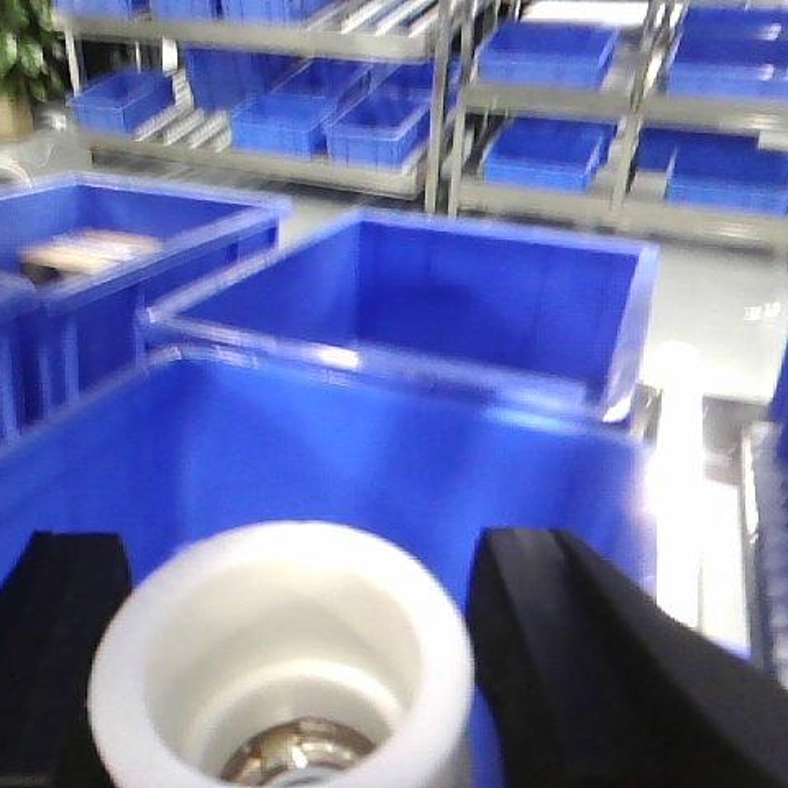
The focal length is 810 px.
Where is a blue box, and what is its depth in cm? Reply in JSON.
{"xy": [517, 312], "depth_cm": 94.0}
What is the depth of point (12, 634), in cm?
9.2
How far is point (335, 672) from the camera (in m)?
0.115
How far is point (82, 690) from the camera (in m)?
0.086
